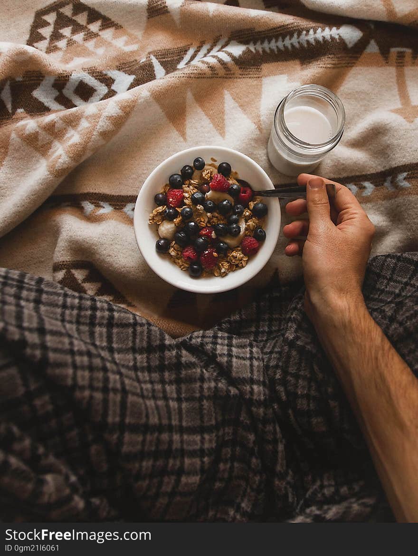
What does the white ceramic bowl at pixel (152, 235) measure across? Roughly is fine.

6 inches

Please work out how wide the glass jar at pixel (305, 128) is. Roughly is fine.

3 inches

